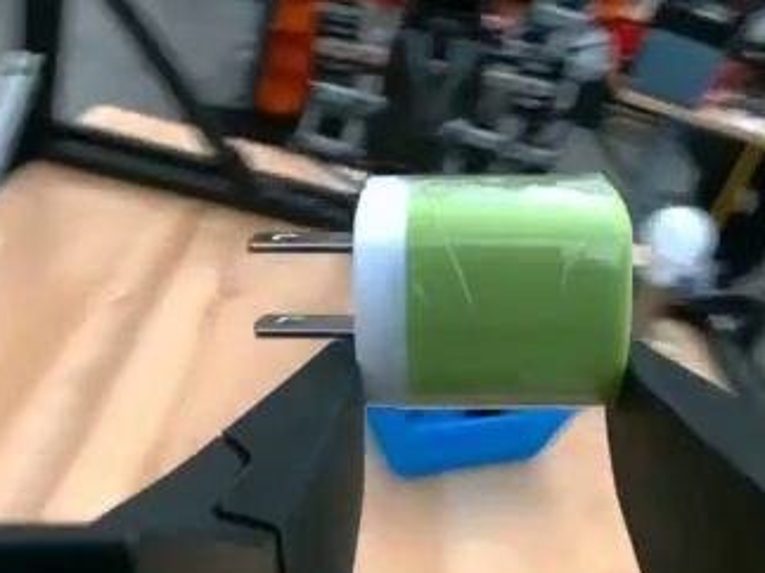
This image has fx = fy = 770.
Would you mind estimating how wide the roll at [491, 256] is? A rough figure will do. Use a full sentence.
Side to side, the width of the roll at [491, 256] is about 34 mm.
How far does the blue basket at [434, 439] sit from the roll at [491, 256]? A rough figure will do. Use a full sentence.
The distance separating the roll at [491, 256] and the blue basket at [434, 439] is roughly 430 mm.
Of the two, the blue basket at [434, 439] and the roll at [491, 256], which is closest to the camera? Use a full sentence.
Of the blue basket at [434, 439] and the roll at [491, 256], nearest the camera position is the roll.
